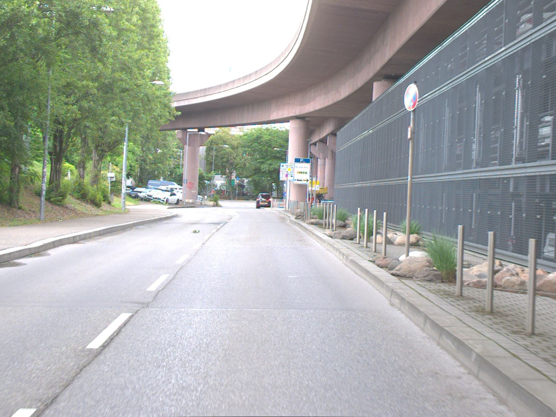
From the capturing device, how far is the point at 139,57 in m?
59.4

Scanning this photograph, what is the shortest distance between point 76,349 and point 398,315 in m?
4.66

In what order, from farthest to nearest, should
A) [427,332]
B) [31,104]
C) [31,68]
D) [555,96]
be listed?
[31,104]
[31,68]
[555,96]
[427,332]

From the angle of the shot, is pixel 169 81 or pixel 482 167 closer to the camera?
pixel 482 167

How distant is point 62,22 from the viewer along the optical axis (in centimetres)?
4231

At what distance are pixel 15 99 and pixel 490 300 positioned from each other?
2818cm

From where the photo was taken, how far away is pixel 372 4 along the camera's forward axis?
5889 cm

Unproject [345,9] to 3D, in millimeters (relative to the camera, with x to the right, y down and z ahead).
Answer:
(3459, -10179, 61244)

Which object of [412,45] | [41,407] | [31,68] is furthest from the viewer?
[412,45]

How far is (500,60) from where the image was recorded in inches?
1105

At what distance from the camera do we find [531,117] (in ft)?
81.4

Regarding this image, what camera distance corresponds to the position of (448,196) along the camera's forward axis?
35.3 metres

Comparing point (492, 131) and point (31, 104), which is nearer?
point (492, 131)

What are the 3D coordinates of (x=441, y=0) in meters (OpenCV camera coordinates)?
(6.05, -7.63, 44.15)

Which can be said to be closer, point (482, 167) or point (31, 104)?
point (482, 167)

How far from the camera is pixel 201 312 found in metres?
14.5

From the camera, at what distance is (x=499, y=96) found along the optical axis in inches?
1101

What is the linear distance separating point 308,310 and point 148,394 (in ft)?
20.0

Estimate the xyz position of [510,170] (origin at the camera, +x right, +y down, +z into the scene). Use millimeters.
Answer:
(5105, -830, 26233)

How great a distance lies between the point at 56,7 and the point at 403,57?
80.4 ft

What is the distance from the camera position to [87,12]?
38.2 m

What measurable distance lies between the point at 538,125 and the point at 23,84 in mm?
24787

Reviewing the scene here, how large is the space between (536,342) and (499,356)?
121cm
